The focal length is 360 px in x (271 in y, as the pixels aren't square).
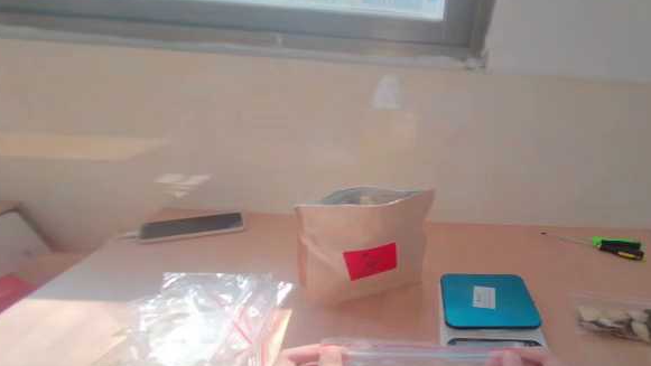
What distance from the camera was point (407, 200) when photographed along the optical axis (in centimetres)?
40.5

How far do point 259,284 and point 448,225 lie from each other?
38.4 centimetres

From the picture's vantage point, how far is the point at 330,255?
0.444 meters

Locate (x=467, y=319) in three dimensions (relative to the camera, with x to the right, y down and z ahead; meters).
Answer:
(0.175, 0.232, 0.400)

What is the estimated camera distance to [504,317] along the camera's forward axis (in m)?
0.392

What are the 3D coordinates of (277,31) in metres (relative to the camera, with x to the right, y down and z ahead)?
(-0.055, -0.287, 0.627)

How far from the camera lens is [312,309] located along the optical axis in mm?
498

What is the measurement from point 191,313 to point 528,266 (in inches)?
19.56

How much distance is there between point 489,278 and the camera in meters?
0.472

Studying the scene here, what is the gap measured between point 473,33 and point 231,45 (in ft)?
1.170

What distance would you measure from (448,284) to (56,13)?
72.8 cm

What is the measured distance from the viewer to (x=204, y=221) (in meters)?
0.766

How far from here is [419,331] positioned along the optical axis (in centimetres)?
41.7

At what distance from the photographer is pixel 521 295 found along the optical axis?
0.426m

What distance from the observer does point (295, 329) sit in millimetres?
473

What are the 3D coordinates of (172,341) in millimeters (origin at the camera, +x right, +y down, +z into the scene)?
(-167, 241, 439)
